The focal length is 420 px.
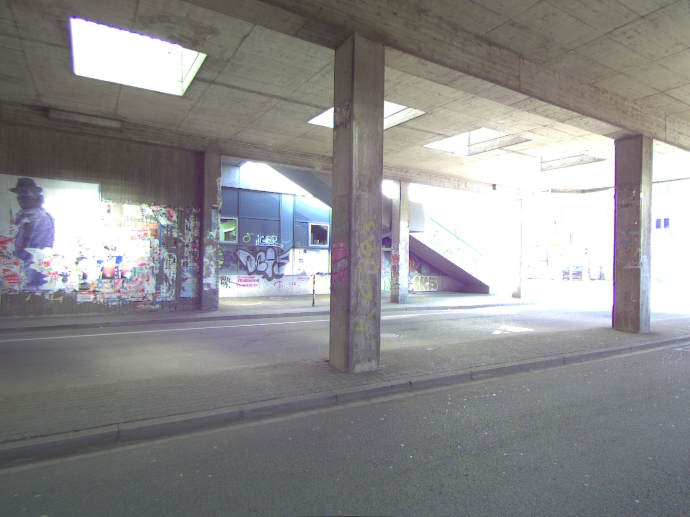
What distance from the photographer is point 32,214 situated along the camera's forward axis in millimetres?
10382

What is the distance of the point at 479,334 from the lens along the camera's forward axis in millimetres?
7879

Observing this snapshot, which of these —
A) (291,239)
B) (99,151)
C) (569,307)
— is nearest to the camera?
(99,151)

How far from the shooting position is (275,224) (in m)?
17.2

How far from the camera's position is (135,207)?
1155 centimetres

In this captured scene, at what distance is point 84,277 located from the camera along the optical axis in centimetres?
1094

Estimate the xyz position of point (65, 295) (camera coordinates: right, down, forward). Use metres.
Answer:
(-7.02, 0.90, 10.73)

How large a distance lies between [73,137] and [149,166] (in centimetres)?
183

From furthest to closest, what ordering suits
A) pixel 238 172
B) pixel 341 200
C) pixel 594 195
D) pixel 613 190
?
1. pixel 594 195
2. pixel 238 172
3. pixel 613 190
4. pixel 341 200

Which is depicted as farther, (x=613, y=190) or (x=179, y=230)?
(x=179, y=230)

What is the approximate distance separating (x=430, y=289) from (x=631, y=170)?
11.9 m

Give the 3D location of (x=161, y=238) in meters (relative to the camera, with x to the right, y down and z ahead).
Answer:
(-5.11, -0.54, 11.86)

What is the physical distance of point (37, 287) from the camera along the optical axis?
10.5 metres

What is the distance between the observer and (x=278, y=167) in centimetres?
1555

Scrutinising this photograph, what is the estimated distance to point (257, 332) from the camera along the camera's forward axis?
872 centimetres

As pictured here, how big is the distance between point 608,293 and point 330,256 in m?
7.31

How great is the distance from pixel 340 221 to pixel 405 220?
10959 millimetres

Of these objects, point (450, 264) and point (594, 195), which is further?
point (594, 195)

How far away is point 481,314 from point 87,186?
11.1 m

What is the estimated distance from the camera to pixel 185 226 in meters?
12.2

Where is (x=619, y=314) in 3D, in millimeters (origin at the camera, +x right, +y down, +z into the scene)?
(5933, 1155, 9093)

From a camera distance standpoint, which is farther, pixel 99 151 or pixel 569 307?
pixel 569 307

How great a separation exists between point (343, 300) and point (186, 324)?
19.2 ft
